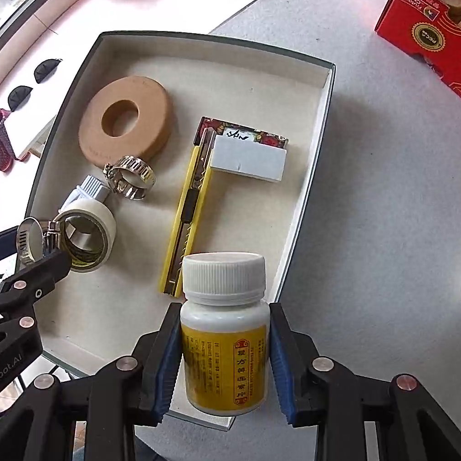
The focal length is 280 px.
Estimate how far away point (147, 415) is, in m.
0.062
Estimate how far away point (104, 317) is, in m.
0.213
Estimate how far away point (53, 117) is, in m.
0.608
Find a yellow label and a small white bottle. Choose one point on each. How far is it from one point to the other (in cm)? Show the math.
Yellow label: pixel (223, 364), depth: about 9.0 cm
Small white bottle: pixel (223, 314), depth: about 9.2 cm
Difference in the image plane: about 1.8 cm
Depth difference = 9.2 - 9.0 = 0.2 cm
Distance = sqrt(difference in the image plane^2 + depth difference^2) = sqrt(1.8^2 + 0.2^2) = 1.8 cm
